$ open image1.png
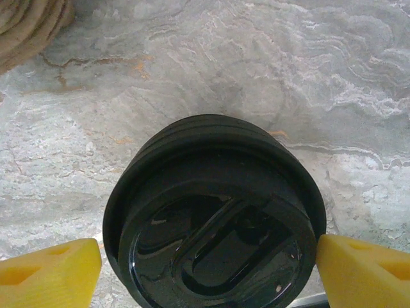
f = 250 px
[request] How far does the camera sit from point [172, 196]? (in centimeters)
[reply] Point [172, 196] sits 7.8 cm from the camera.
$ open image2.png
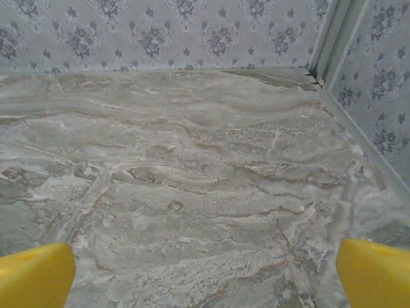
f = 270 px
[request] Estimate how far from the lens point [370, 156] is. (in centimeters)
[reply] Point [370, 156] has a depth from the camera of 32.4 cm.
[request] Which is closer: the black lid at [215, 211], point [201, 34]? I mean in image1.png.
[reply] Between the black lid at [215, 211] and point [201, 34], the one closer to the camera is the black lid at [215, 211].
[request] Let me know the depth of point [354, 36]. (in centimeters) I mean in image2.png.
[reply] Along the camera's viewing axis, point [354, 36] is 43.8 cm out.
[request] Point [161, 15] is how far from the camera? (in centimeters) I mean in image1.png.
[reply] The distance between the lens and point [161, 15] is 15.0 cm.
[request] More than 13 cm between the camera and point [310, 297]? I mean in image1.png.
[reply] Yes
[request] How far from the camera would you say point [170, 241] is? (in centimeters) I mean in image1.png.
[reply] From where the picture was taken, point [170, 241] is about 8.6 cm away.
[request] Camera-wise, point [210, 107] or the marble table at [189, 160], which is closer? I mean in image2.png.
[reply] Comparing how far point [210, 107] and the marble table at [189, 160] are from the camera, the nearer is the marble table at [189, 160].
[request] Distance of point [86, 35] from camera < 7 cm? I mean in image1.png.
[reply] No
